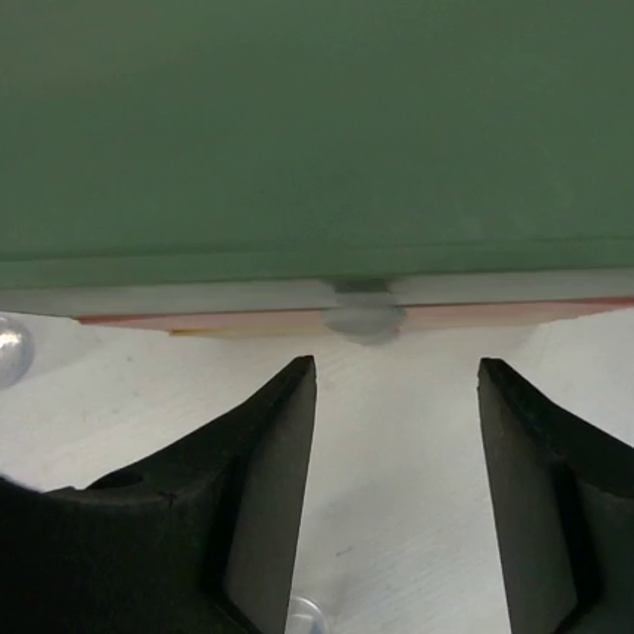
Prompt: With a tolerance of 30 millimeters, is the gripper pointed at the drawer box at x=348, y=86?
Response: No

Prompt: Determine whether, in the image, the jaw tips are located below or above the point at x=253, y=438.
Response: Above

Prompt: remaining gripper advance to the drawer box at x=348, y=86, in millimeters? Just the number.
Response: 24

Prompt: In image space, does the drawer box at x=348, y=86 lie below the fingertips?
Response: No

